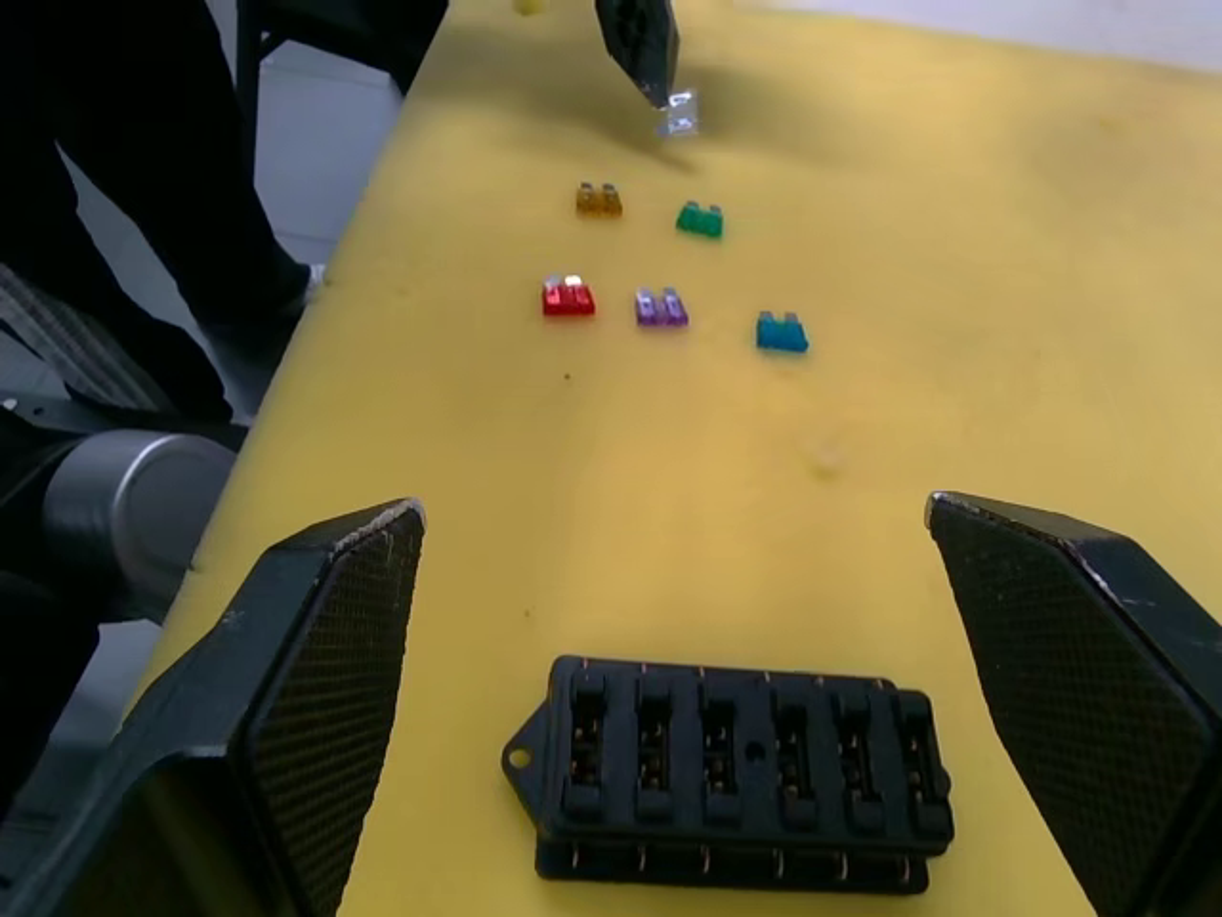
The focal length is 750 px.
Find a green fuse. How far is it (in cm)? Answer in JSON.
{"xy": [697, 220], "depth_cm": 30.2}
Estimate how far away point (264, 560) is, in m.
0.073
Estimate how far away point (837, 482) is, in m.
0.247
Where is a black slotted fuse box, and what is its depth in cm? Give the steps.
Pixel: (673, 774)
Edge pixels: (502, 764), (948, 789)
Apparent size = √((948 - 502)² + (789 - 764)²) = 447 px
True size ≈ 10.3 cm
Distance from the camera = focal length × true size / apparent size = 750 × 10.3 / 447 = 17.3 cm
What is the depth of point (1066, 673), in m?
0.074
